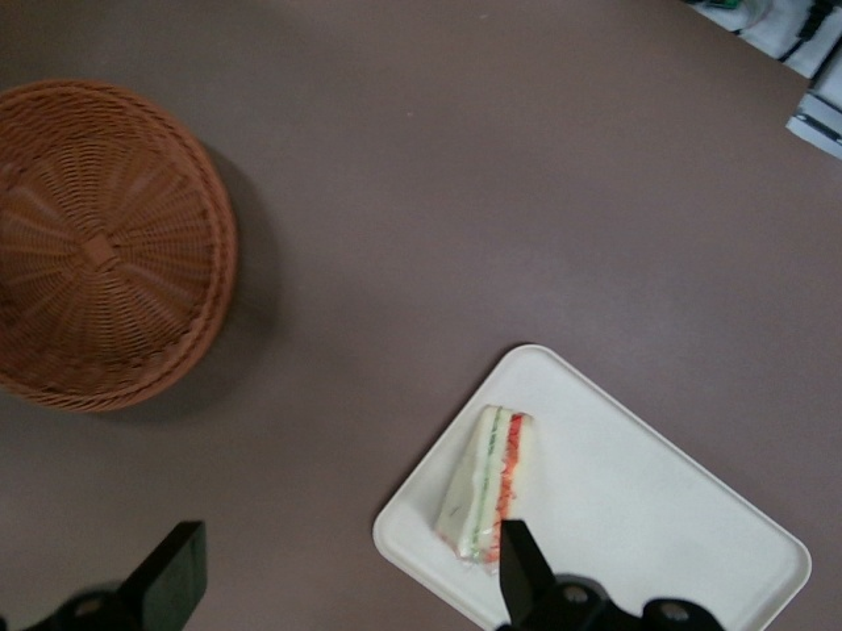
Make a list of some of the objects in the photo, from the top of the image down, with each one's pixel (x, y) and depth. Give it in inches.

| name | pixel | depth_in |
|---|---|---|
| brown wicker basket | [119, 242] | 18.8 |
| white rectangular tray | [611, 501] | 19.7 |

